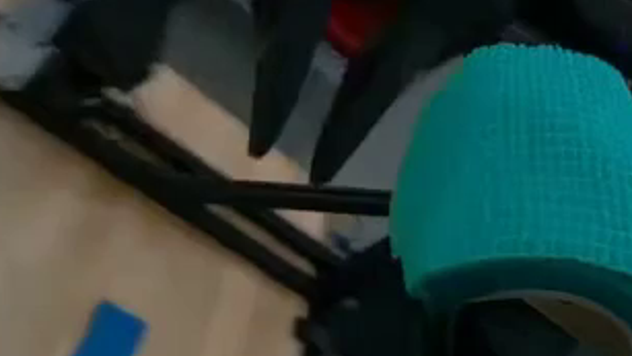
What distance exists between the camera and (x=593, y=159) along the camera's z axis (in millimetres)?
94

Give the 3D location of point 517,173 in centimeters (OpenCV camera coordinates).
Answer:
(2.9, -0.1, 9.3)

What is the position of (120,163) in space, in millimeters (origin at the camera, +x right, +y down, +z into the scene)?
(-194, -15, 685)

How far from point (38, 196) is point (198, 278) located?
0.578 feet

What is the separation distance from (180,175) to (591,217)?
0.649 metres

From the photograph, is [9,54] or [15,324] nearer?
[15,324]

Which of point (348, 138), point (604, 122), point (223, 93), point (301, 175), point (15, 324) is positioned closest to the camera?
point (604, 122)

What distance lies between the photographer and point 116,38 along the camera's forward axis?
57.9 centimetres

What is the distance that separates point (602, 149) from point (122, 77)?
56.0 cm

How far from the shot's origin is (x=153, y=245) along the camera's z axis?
68.5cm

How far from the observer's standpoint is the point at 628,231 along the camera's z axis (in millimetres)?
88

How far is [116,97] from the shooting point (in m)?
0.705

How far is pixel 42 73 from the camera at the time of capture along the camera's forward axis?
646mm

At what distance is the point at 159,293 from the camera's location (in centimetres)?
66.4

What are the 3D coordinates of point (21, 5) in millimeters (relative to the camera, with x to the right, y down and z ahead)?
(-292, -173, 685)

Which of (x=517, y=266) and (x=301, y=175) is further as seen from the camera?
(x=301, y=175)

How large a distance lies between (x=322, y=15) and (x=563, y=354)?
0.150m

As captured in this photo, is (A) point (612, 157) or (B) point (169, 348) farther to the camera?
(B) point (169, 348)

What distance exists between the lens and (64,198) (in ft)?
2.107

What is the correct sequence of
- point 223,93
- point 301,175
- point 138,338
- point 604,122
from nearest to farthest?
point 604,122 → point 138,338 → point 301,175 → point 223,93

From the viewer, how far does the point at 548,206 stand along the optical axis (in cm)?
8.9

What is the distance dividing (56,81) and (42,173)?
89 mm

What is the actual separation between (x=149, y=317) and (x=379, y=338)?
0.604m
